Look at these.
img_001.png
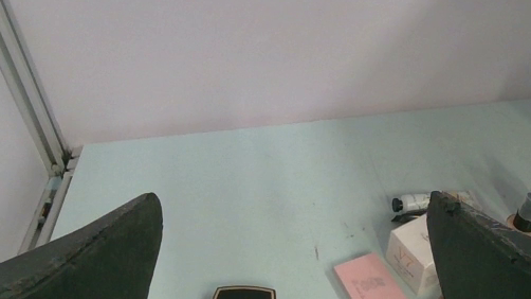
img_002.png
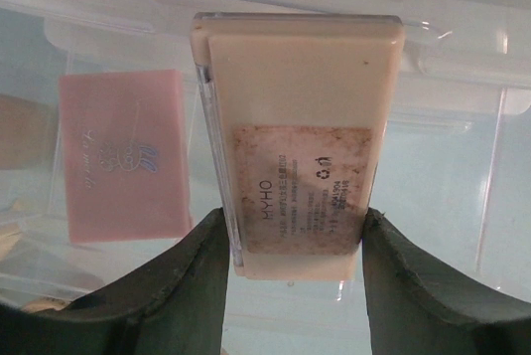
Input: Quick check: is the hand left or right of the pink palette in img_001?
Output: left
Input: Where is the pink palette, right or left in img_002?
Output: left
